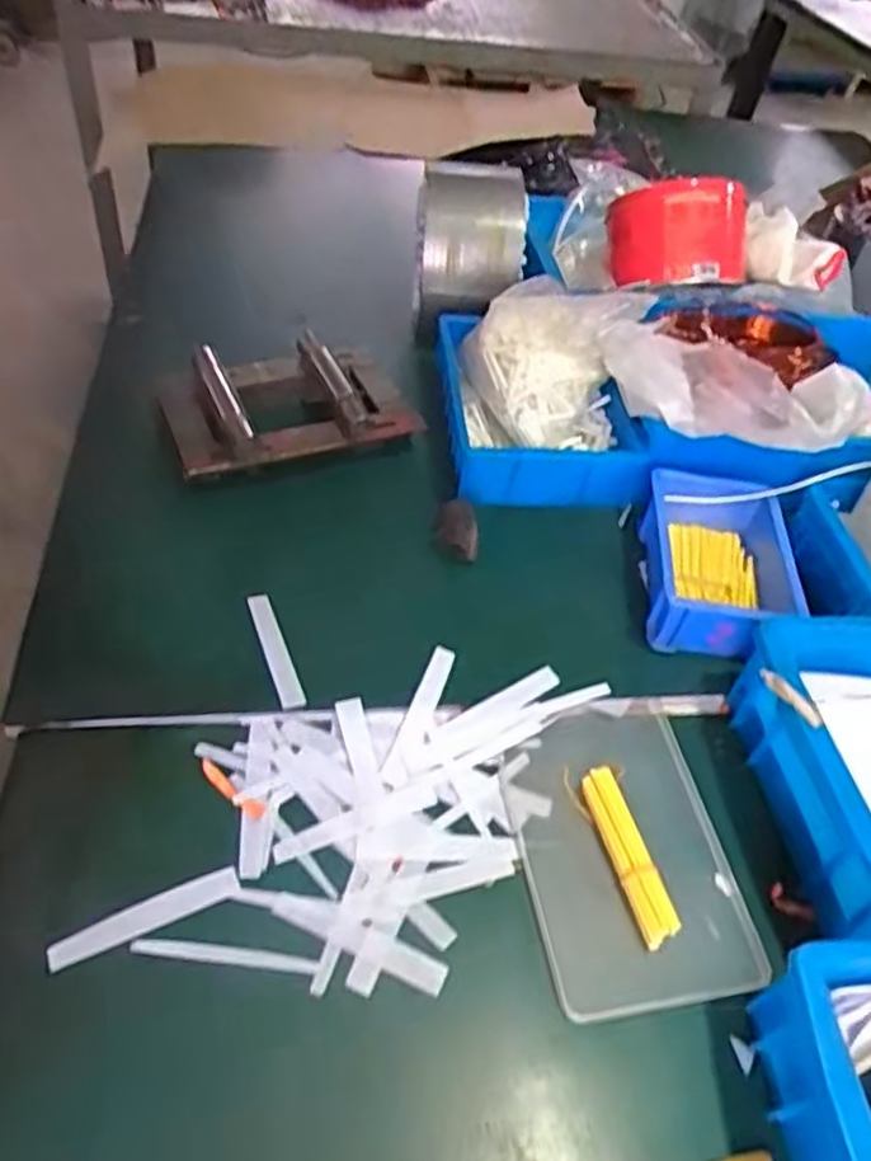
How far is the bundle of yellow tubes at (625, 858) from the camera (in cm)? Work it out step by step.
Edge pixels: (590, 769), (666, 941)
Real size ≈ 10.8 cm
Size in pixels = sqrt((666 - 590)^2 + (941 - 769)^2) = 188 px
Focal length ≈ 820 px
Depth = focal length * real size / size in pixels = 820 * 10.8 / 188 = 47.1 cm
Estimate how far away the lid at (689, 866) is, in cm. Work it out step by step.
Edge pixels: (589, 706), (671, 1009)
Real size ≈ 18.6 cm
Size in pixels = sqrt((671 - 589)^2 + (1009 - 706)^2) = 314 px
Depth = focal length * real size / size in pixels = 820 * 18.6 / 314 = 48.6 cm
